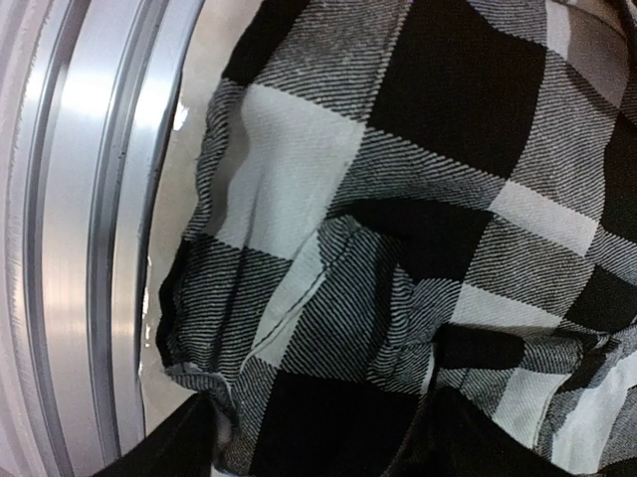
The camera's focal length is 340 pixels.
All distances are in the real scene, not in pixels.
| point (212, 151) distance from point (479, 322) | 8 cm |
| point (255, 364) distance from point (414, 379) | 4 cm |
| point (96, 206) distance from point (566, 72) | 14 cm |
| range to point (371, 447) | 8 cm |
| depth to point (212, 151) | 8 cm |
